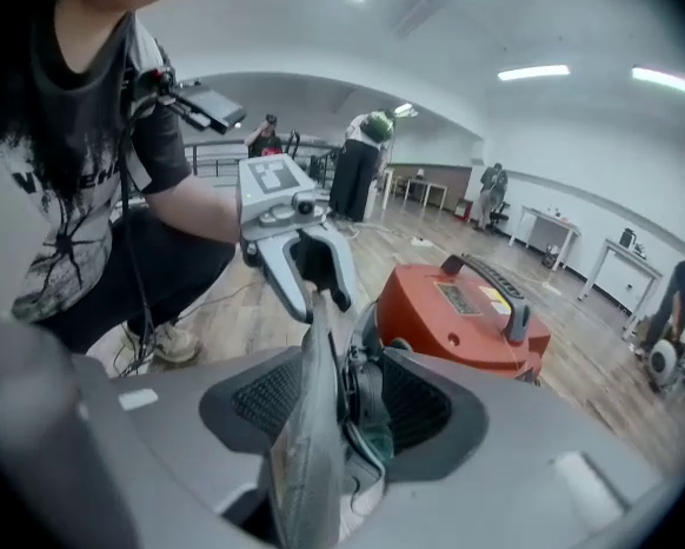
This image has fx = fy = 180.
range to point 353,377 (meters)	0.155
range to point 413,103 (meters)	2.499
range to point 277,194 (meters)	0.185
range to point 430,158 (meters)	4.632
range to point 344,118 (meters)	4.466
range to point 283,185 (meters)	0.191
